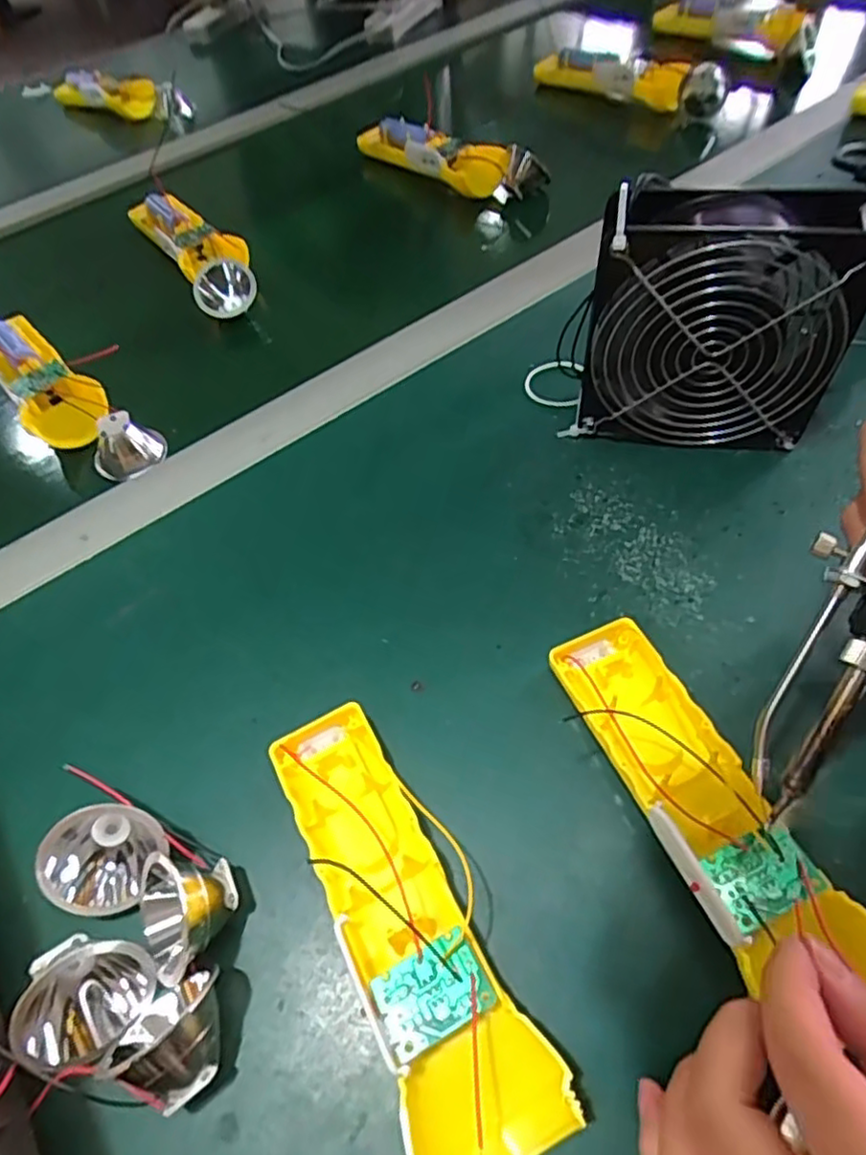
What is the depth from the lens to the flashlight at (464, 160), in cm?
57.8
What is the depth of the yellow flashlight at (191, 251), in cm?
52.7
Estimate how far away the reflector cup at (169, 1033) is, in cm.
22.4
